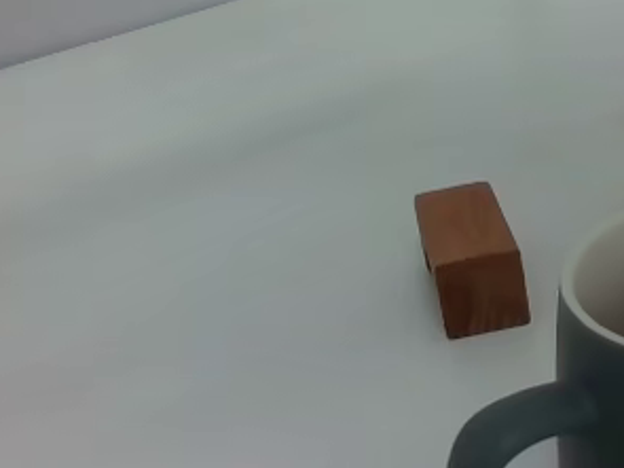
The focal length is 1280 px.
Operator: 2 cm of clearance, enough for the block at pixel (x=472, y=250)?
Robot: no
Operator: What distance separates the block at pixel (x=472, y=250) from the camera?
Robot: 16.8 in
